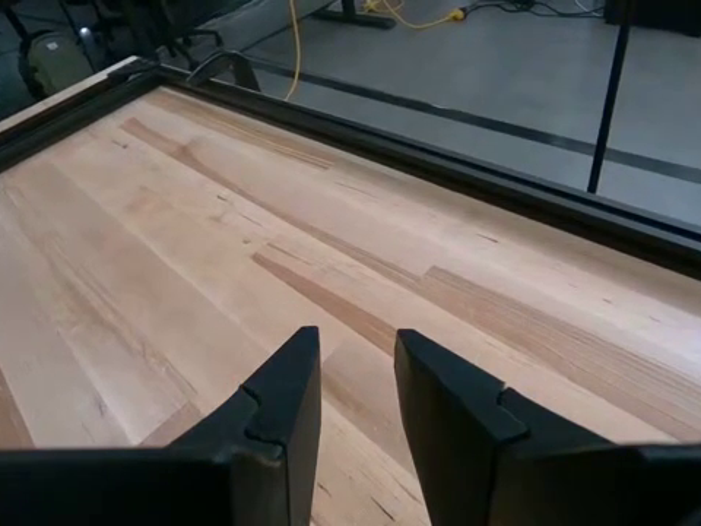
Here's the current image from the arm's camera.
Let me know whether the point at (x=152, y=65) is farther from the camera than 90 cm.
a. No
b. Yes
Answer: a.
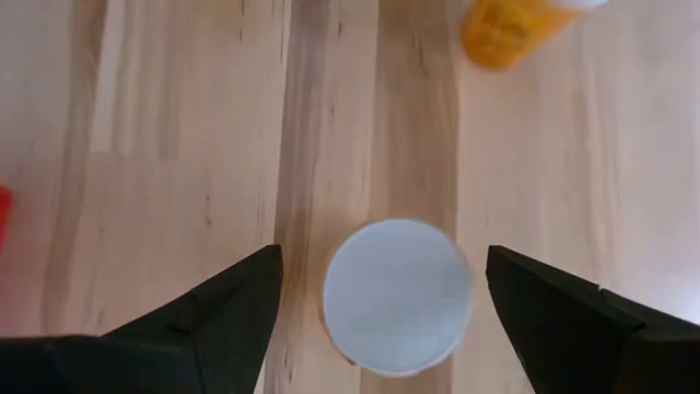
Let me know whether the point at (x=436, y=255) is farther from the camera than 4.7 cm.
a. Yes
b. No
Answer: a.
